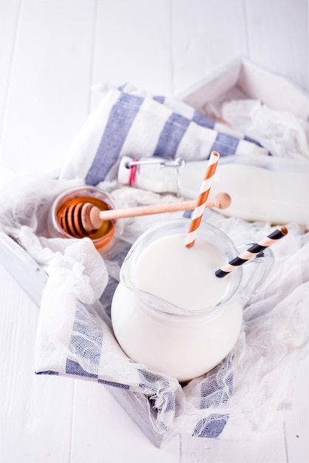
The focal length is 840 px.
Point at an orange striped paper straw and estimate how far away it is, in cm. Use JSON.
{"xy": [202, 199], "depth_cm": 69.2}
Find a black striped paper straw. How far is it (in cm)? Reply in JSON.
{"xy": [251, 251], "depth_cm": 66.4}
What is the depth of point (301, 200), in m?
0.891
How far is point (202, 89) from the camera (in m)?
0.991
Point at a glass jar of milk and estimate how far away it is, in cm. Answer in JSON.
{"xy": [181, 299], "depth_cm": 70.5}
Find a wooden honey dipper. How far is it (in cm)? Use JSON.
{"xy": [95, 217], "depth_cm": 85.2}
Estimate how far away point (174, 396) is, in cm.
74.6
